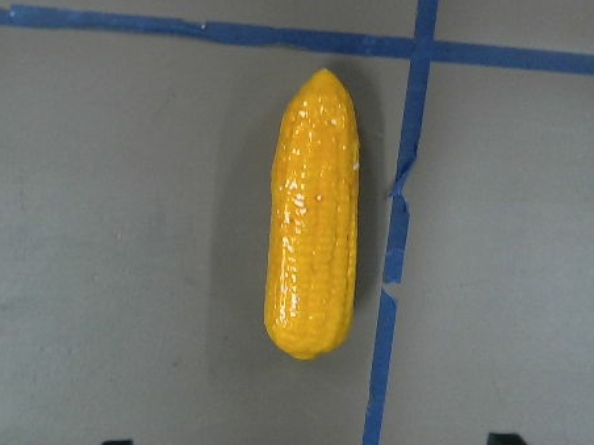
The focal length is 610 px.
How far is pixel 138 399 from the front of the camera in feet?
1.082

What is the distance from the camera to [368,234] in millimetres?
323

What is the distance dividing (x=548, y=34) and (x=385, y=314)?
0.541ft

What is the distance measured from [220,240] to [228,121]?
2.42 inches

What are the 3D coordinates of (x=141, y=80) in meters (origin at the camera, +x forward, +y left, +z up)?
(0.290, 0.075, 0.068)

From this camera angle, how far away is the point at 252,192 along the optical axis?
310mm

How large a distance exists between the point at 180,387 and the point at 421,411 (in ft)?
0.455

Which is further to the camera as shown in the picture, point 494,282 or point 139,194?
point 494,282

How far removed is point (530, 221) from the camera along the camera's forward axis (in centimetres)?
33.2

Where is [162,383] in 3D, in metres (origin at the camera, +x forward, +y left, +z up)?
(0.329, 0.074, -0.089)

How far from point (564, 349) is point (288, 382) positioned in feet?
0.523

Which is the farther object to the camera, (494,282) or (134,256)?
(494,282)

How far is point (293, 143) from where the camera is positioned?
27.5 cm

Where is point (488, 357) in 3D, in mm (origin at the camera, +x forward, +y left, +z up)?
(350, -108, -77)

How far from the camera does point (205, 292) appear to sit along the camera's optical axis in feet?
1.049

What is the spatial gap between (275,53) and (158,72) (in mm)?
57

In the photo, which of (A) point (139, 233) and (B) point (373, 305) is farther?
(B) point (373, 305)

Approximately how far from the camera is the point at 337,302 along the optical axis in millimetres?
286

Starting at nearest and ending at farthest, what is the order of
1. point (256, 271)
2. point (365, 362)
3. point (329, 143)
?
1. point (329, 143)
2. point (256, 271)
3. point (365, 362)

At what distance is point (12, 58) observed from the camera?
0.279 metres

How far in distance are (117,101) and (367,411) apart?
0.714 ft

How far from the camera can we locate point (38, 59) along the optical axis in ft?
0.923

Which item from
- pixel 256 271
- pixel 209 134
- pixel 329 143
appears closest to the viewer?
pixel 329 143
